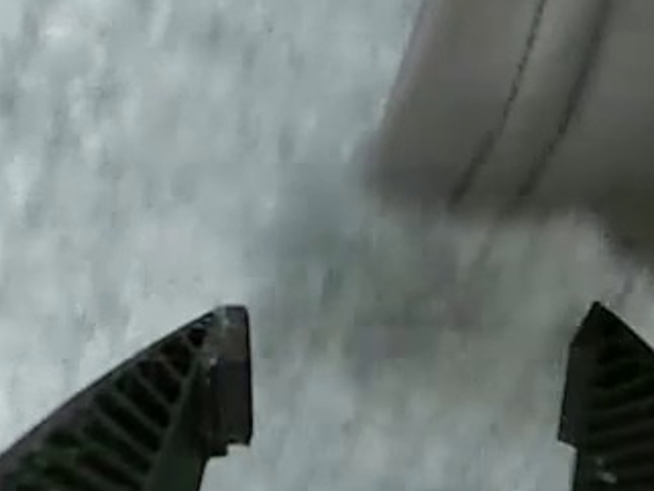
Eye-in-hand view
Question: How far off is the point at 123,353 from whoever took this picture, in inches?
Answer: The depth is 5.3 inches.

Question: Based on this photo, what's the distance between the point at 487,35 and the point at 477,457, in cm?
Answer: Just about 6.6 centimetres.

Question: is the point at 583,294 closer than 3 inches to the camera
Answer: No.

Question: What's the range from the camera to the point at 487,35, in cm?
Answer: Depth: 11.4 centimetres.

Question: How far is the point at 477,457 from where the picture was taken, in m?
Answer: Approximately 0.146 metres.

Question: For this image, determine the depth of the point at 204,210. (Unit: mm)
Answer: 126 millimetres.

